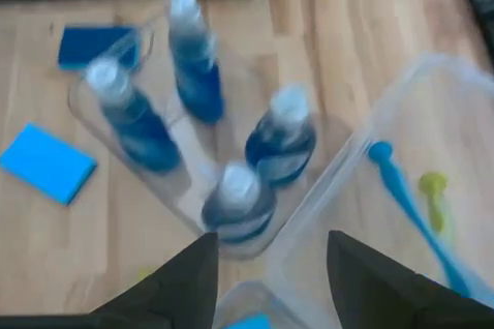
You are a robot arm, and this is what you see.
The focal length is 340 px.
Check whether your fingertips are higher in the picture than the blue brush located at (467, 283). Yes.
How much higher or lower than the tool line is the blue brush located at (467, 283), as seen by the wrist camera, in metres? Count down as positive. +0.094
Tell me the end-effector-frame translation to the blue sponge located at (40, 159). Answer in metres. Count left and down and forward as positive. [+0.259, +0.055, +0.299]
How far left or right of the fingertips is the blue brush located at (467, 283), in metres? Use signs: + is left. -0.153
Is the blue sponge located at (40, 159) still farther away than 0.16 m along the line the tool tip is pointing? Yes.
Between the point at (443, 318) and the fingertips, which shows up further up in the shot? The fingertips.
